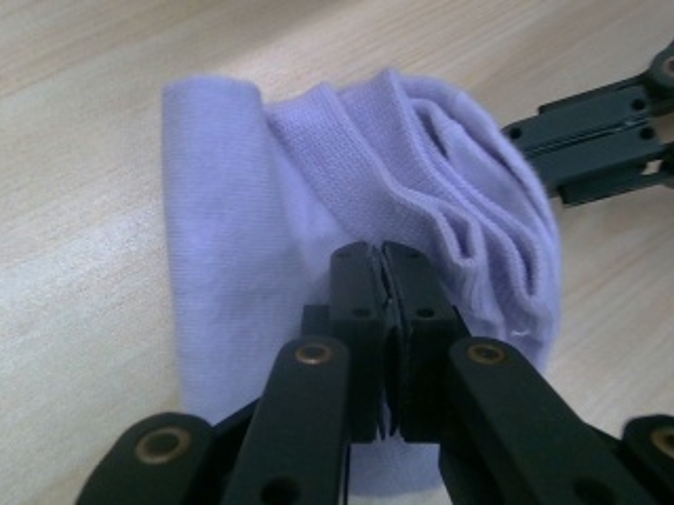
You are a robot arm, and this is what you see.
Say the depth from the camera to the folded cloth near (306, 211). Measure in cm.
Estimated at 9.8 centimetres.

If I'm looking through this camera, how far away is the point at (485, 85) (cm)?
Its depth is about 14.7 centimetres.

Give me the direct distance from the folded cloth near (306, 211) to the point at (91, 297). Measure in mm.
Roughly 57 millimetres.

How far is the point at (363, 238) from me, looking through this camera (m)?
Around 0.099 metres.

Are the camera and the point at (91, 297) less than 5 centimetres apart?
nope

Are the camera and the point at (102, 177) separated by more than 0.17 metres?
nope

